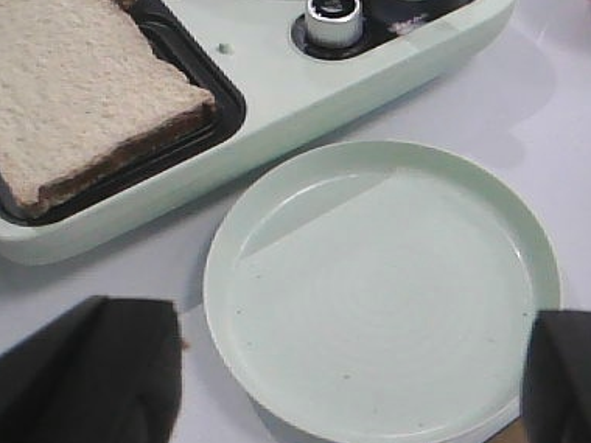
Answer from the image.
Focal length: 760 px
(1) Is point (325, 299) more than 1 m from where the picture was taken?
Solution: No
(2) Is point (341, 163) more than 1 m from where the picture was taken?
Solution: No
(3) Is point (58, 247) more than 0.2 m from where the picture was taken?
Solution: Yes
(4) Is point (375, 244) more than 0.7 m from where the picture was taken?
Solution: No
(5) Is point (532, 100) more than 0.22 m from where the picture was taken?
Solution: Yes
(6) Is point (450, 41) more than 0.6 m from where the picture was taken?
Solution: No
